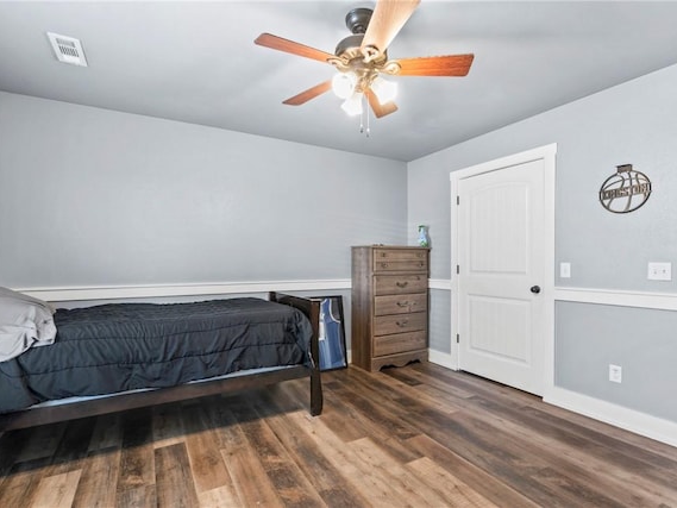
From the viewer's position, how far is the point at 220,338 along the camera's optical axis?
2.40m

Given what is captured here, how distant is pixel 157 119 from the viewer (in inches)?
127

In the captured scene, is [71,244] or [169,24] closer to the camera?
[169,24]

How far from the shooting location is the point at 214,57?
2.22 metres

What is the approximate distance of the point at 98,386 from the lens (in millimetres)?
2032

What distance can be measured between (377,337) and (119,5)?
3220 millimetres

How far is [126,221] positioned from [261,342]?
1641 millimetres

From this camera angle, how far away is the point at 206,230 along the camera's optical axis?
11.2 ft

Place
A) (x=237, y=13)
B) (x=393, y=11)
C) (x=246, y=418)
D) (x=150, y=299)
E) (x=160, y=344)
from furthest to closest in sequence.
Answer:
(x=150, y=299) → (x=246, y=418) → (x=160, y=344) → (x=237, y=13) → (x=393, y=11)

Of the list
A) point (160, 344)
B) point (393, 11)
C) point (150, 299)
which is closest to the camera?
point (393, 11)

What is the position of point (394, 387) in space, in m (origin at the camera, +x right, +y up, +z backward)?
(0.50, -1.20, -3.30)

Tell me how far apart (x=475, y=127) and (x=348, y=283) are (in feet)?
6.71

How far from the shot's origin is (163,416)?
106 inches

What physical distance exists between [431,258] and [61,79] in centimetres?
364

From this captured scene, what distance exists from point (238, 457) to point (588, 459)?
2.03m

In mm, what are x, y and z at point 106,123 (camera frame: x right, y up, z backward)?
(-1929, 1088, -3029)

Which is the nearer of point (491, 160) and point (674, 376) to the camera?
point (674, 376)

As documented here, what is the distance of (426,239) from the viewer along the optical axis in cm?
420

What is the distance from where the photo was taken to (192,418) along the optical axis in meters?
2.67

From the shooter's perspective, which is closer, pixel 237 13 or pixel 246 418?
pixel 237 13

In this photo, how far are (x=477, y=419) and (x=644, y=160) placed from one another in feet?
6.91

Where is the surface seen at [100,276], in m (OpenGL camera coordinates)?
(-1.96, -0.19, -3.00)

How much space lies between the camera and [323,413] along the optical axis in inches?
108
